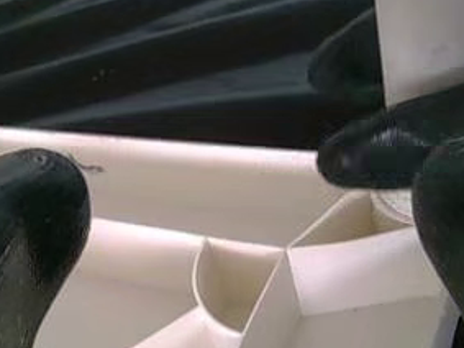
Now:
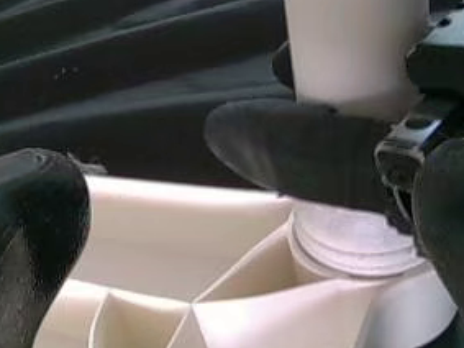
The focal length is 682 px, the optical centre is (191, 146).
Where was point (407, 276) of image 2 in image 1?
hidden
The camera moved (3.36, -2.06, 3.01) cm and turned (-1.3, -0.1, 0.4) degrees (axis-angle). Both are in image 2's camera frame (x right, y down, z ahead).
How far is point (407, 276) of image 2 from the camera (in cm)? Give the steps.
In image 1: hidden, so can't triangulate
Depth ≈ 21.0 cm
